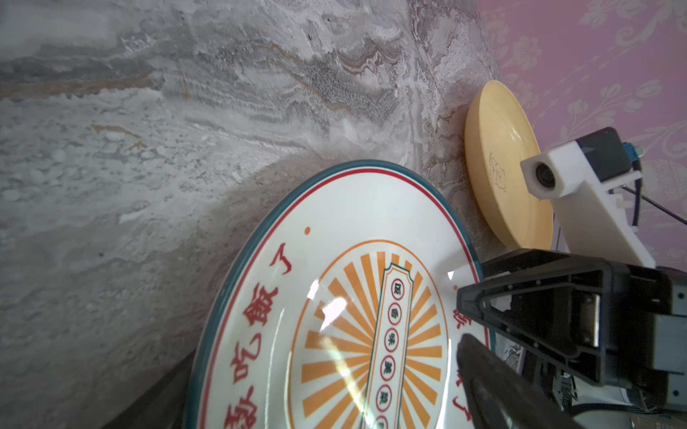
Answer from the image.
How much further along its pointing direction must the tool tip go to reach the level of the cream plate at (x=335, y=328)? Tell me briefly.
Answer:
About 2.4 cm along the axis.
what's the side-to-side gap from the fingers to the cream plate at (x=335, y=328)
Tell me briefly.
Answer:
From here, 0.2 cm left.
